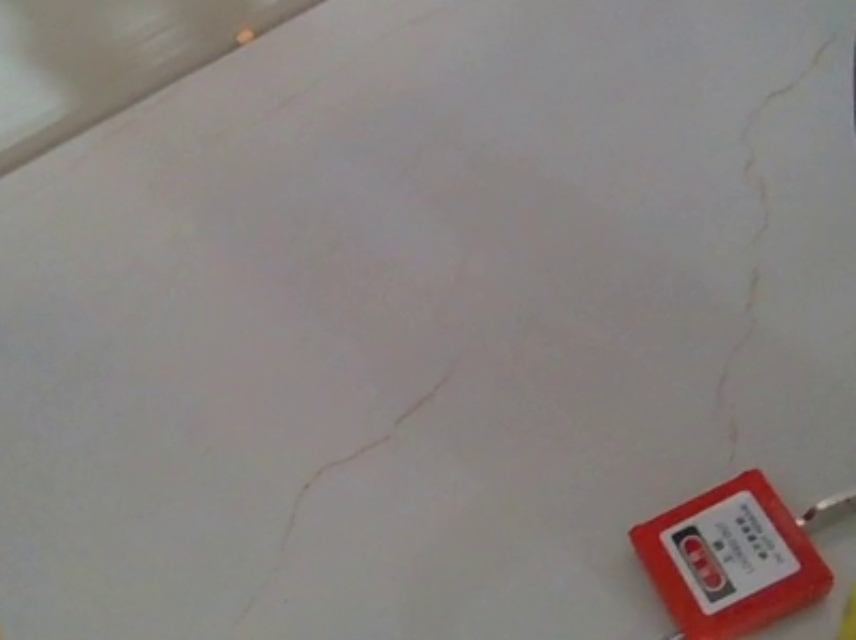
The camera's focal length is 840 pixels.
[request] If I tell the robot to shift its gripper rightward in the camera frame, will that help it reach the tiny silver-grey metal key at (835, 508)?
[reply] yes
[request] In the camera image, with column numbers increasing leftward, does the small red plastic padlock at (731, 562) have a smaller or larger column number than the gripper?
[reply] smaller
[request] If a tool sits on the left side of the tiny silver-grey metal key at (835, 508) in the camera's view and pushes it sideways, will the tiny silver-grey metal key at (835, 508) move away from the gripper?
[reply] yes
